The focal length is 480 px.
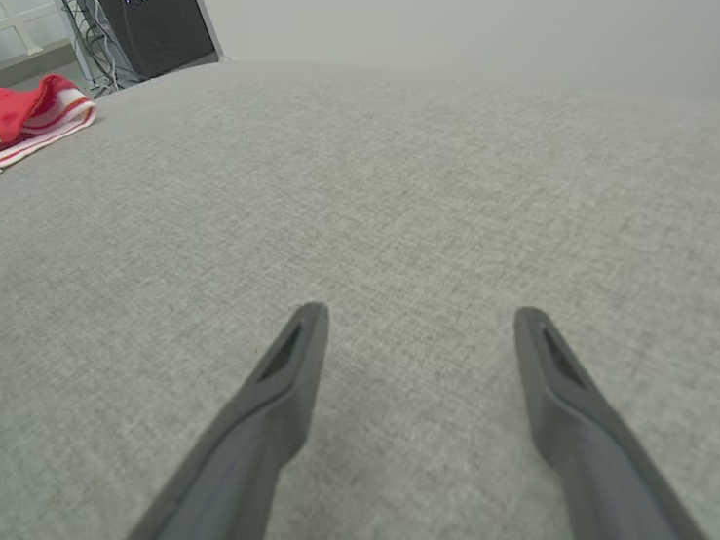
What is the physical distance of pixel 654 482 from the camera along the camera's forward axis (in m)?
0.060

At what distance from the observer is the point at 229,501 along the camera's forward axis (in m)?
0.064

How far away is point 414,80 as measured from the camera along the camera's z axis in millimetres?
312

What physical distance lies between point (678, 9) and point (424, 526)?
0.536m

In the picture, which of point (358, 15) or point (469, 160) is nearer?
point (469, 160)

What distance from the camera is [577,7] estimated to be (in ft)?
1.605

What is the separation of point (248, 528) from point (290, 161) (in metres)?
0.185

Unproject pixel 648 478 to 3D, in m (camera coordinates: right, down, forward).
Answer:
(0.041, 0.029, 0.061)

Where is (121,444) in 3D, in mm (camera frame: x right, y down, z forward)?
(-55, 41, 117)

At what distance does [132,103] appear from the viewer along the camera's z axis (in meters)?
0.382

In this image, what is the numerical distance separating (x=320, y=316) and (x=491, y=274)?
0.187 ft

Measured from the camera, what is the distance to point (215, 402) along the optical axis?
11.9cm

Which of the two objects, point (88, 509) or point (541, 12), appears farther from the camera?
point (541, 12)

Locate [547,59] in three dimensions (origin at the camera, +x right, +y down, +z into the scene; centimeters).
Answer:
(21.8, -24.7, 54.3)

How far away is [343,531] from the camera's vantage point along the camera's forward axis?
8.6cm

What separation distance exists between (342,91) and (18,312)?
21.6 centimetres

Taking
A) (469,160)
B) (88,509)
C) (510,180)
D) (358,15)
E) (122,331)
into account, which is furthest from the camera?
(358,15)

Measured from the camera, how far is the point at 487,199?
0.550 feet

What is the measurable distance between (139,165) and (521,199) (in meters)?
0.199

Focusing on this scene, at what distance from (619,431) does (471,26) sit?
0.627m

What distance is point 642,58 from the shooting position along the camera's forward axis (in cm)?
46.7

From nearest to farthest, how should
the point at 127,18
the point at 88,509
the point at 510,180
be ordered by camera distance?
the point at 88,509 < the point at 510,180 < the point at 127,18

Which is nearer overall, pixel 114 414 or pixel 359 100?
pixel 114 414
